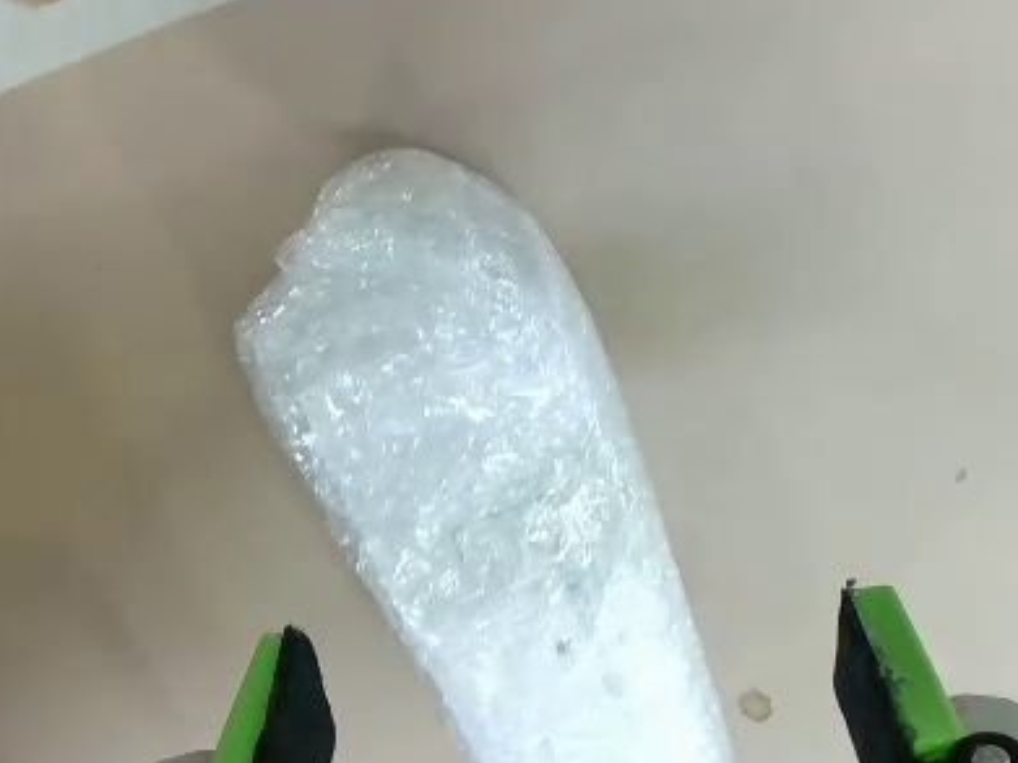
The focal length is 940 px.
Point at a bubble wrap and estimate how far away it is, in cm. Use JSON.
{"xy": [420, 352], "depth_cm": 14.8}
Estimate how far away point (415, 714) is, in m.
0.273
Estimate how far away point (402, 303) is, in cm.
14.7
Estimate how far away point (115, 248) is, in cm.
21.1
